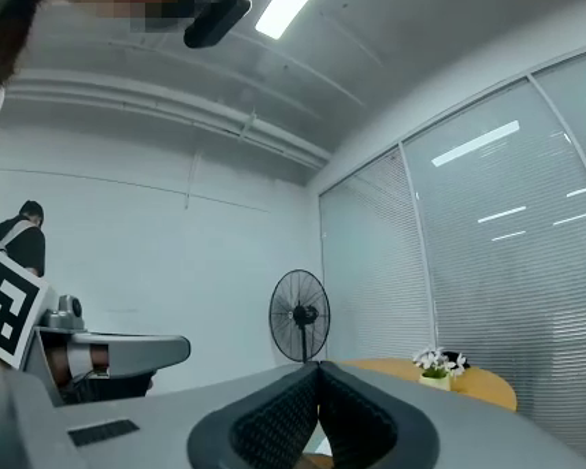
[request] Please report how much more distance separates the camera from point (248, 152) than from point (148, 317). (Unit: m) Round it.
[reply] Along the depth axis, point (248, 152) lies beyond point (148, 317) by 1.0 meters.
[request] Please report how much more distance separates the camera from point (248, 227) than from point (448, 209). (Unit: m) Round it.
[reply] Along the depth axis, point (248, 227) lies beyond point (448, 209) by 1.0 meters.
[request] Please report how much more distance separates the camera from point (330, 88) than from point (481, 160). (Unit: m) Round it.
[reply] Along the depth axis, point (330, 88) lies beyond point (481, 160) by 1.4 meters.
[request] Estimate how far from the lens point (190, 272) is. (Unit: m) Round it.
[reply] Point (190, 272) is at a depth of 1.7 meters.
